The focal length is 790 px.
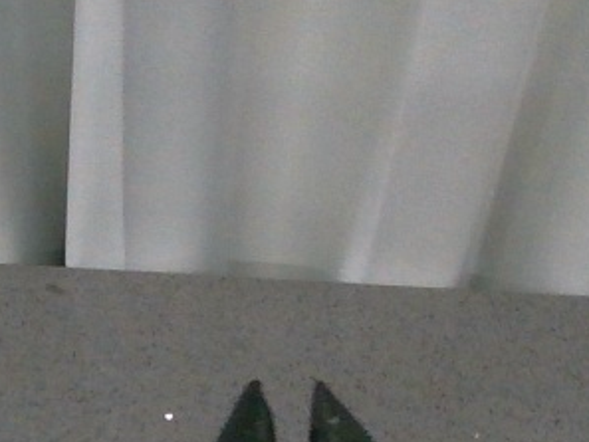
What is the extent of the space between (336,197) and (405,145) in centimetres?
6.9

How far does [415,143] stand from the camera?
0.520 m

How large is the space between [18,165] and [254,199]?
16.8 centimetres

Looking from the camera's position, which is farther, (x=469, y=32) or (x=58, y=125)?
(x=58, y=125)

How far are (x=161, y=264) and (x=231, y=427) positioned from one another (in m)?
0.505

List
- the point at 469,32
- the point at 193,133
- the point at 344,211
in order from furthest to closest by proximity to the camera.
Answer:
1. the point at 344,211
2. the point at 193,133
3. the point at 469,32

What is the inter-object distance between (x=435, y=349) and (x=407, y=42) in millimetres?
201

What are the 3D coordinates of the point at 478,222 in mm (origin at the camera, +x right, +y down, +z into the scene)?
(126, 2, 566)

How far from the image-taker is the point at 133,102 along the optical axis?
493 mm

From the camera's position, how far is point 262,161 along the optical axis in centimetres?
54.9

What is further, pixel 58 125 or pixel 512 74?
pixel 58 125

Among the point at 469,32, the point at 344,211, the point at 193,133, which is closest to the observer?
the point at 469,32

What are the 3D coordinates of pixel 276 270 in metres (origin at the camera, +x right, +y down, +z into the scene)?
(-0.014, 0.038, 0.604)

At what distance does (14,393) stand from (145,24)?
0.237 meters

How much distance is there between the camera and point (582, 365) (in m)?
0.539

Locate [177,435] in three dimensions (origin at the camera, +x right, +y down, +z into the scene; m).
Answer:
(-0.068, 0.124, 0.452)

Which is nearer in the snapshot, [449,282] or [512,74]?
[512,74]

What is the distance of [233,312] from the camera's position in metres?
0.556

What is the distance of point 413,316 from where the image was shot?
0.569m

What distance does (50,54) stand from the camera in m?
0.523

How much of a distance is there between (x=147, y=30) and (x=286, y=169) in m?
0.142

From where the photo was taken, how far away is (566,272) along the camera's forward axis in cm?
59.4

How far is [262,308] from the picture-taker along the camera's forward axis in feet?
1.842
